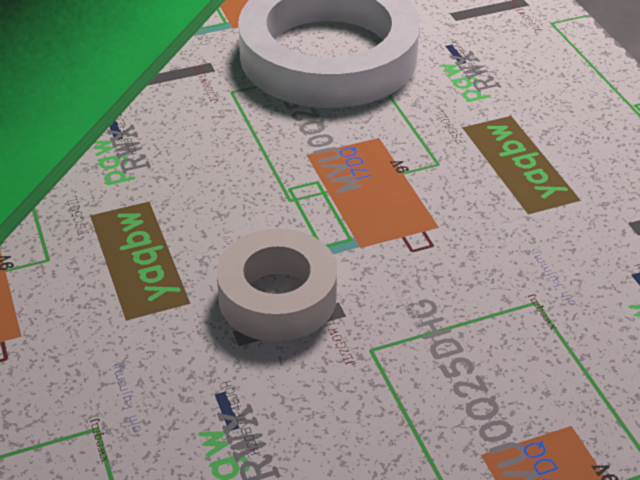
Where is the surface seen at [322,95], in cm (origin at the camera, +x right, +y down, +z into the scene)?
(0.1, -8.4, 64.9)

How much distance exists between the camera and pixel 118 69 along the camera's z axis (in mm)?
663

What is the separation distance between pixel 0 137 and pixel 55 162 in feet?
0.13

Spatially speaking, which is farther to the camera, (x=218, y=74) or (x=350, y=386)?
(x=218, y=74)

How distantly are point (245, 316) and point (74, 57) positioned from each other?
0.786ft

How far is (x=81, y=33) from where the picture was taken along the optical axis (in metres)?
0.69

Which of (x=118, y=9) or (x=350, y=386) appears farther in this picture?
(x=118, y=9)

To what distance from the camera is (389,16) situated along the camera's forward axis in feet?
2.25

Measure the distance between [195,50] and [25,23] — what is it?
10.7 centimetres

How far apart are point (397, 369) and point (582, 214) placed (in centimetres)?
14.7

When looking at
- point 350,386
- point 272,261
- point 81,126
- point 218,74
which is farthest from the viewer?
point 218,74

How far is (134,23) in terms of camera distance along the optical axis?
699mm

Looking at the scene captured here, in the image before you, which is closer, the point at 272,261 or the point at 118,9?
the point at 272,261

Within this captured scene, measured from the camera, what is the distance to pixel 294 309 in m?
0.51

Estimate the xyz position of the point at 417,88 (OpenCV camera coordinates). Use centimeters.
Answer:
(5.8, -9.0, 67.0)

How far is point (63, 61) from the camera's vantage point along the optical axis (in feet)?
2.19

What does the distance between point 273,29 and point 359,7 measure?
57 mm

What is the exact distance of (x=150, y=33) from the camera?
0.69 m

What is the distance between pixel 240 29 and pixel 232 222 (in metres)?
0.15

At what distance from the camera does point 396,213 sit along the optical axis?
0.59 meters

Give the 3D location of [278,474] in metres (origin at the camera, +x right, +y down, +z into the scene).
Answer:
(-0.017, 0.098, 0.470)

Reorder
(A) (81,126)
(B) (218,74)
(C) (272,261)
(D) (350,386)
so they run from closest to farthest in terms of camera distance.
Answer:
(D) (350,386) → (C) (272,261) → (A) (81,126) → (B) (218,74)

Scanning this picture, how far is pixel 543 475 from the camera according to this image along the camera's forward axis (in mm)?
470
